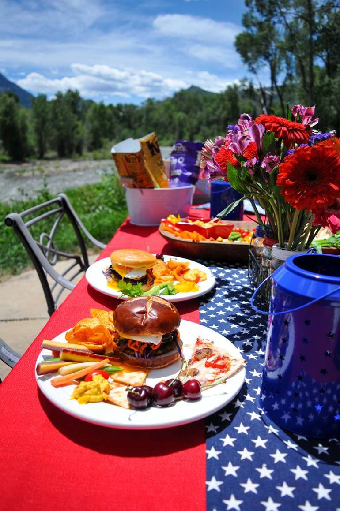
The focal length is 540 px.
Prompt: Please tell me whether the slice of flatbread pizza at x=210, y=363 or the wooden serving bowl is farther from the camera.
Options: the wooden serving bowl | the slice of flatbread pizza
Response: the wooden serving bowl

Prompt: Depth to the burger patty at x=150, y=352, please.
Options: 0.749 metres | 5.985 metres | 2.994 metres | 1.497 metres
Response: 0.749 metres

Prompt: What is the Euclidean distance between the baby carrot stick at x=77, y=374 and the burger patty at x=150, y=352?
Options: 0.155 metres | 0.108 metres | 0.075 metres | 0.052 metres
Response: 0.108 metres

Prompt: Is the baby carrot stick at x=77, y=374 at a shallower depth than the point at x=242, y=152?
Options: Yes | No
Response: Yes

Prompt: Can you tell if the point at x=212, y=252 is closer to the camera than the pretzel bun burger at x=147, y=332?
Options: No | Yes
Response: No

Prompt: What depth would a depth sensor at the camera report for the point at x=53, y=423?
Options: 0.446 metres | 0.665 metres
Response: 0.665 metres

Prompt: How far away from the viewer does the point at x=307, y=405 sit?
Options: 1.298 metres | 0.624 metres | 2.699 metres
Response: 0.624 metres

